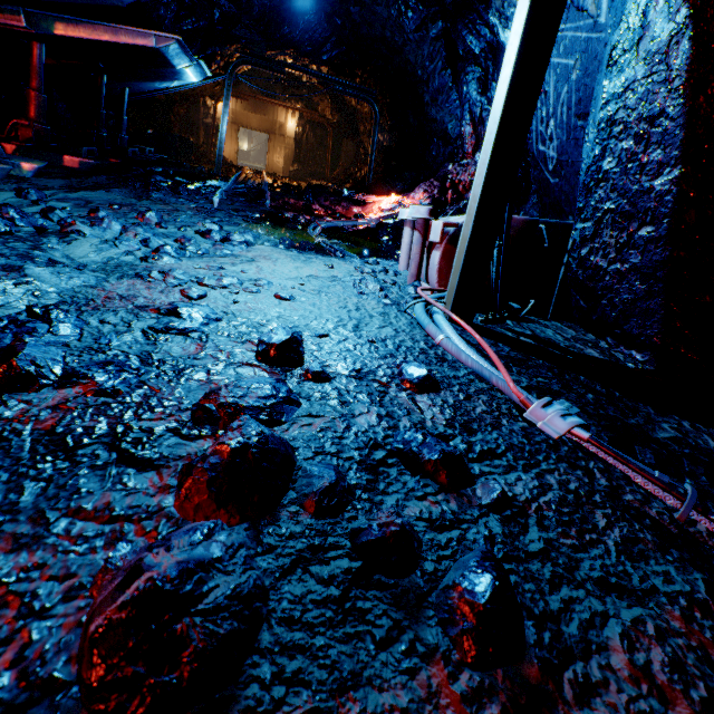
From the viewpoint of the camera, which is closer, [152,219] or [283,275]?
[283,275]

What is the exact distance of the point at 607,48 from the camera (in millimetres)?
2168

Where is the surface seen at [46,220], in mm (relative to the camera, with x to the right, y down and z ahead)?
(-2415, -1062, 2775)

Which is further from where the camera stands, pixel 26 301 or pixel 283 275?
pixel 283 275

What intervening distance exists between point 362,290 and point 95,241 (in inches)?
81.3

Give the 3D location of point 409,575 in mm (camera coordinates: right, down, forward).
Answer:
(122, 501, 820)

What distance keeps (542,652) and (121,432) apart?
116cm

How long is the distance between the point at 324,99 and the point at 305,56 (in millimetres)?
8244

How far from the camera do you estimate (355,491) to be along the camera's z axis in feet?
3.29

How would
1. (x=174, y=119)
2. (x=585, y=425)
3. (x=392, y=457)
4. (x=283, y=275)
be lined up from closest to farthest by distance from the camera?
(x=392, y=457) → (x=585, y=425) → (x=283, y=275) → (x=174, y=119)

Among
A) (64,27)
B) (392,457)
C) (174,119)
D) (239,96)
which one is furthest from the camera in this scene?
(239,96)

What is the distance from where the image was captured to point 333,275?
3195 mm

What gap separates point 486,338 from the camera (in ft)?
7.94

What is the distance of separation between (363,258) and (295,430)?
3.74 meters

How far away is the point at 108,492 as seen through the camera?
852 mm

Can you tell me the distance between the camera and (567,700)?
2.22ft

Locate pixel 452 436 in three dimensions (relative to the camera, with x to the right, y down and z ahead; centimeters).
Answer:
(35, 29, 132)

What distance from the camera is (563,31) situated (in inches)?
122

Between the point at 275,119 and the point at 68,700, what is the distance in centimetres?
2656

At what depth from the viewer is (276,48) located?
970cm

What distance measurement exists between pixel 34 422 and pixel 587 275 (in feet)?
10.4

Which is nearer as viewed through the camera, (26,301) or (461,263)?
(26,301)

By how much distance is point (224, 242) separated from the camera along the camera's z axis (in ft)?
11.8
